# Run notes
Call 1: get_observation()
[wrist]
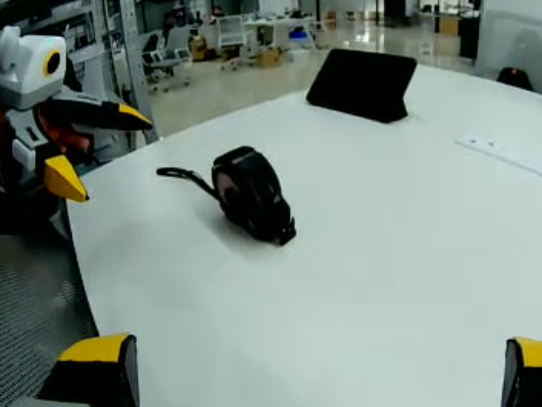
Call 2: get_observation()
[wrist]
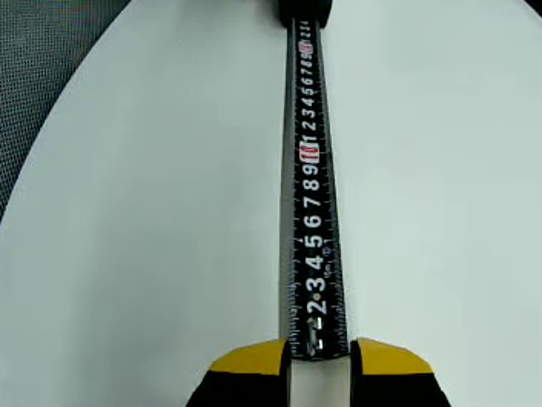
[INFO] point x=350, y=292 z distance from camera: 5.8 inches
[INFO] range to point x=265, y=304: 5.9 inches
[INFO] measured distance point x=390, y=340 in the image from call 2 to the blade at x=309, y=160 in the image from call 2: 4.0 inches
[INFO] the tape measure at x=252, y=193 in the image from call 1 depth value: 12.7 inches
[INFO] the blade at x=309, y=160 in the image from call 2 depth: 6.8 inches
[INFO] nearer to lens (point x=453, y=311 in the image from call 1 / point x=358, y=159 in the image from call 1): Point x=453, y=311 in the image from call 1
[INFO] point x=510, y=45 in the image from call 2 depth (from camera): 9.6 inches
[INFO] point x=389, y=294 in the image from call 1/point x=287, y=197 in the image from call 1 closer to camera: Point x=389, y=294 in the image from call 1
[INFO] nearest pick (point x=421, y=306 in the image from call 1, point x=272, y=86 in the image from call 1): Point x=421, y=306 in the image from call 1
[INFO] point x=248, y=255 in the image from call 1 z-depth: 12.8 inches
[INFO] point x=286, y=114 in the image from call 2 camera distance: 7.8 inches
